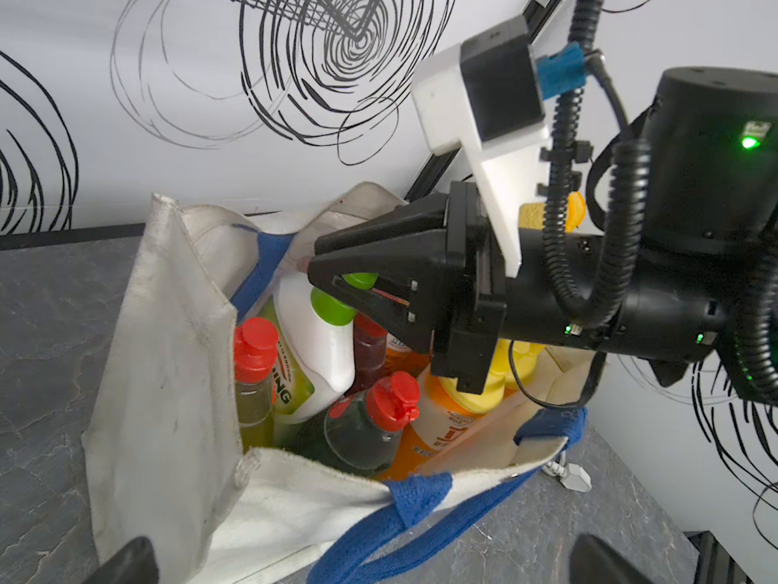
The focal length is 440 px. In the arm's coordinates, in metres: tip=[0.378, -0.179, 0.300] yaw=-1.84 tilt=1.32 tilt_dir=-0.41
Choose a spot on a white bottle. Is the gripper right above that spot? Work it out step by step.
White bottle: at (317, 348)
Going straight down, the gripper lands: below the picture
Offset right in the picture: about 0.024 m
Offset up in the picture: about 0.143 m
Picture right, in the arm's axes = (cos(yaw), sin(yaw)) = (cos(-1.84), sin(-1.84)) = (-0.266, -0.964)
Picture up, in the arm's axes = (-sin(yaw), cos(yaw)) = (0.964, -0.266)
Move = offset right * picture right + offset up * picture up = 0.024 * (-0.266, -0.964) + 0.143 * (0.964, -0.266) = (0.131, -0.061) m
Goal = tip + move = (0.378, -0.179) + (0.131, -0.061) = (0.509, -0.240) m
Length of the move = sqrt(0.131^2 + (-0.061)^2) = 0.145 m
Lined up (within 0.02 m)? 0.145 >= 0.02, so no
